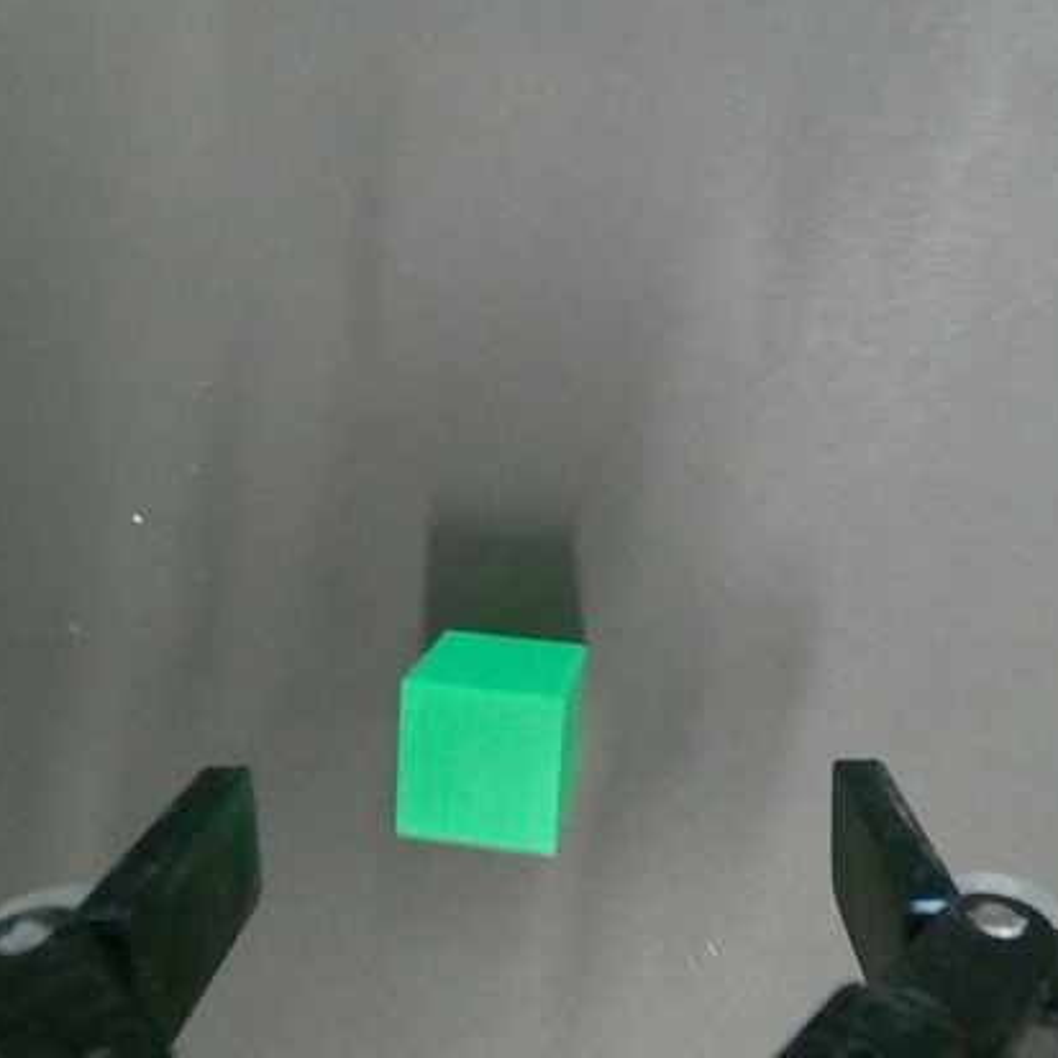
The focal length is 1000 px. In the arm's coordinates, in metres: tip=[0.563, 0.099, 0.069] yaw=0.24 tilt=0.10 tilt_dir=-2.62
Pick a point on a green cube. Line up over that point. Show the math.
Green cube: pixel (490, 700)
Spot straight below the gripper: (581, 727)
Gap right in the image ≈ -0.016 m
Gap up in the image ≈ 0.010 m
Image right, in the arm's axes = (cos(yaw), sin(yaw)) = (cos(0.24), sin(0.24)) = (0.971, 0.238)
Image up, in the arm's axes = (-sin(yaw), cos(yaw)) = (-0.238, 0.971)
Move = gap right × image right + gap up × image up = -0.016 × (0.971, 0.238) + 0.010 × (-0.238, 0.971) = (-0.018, 0.006) m
Target = tip + move = (0.563, 0.099) + (-0.018, 0.006) = (0.545, 0.105) m
Distance to move = √((-0.018)² + 0.006²) = 0.019 m
Lined up already (within 0.02 m)? 0.019 < 0.02, so yes
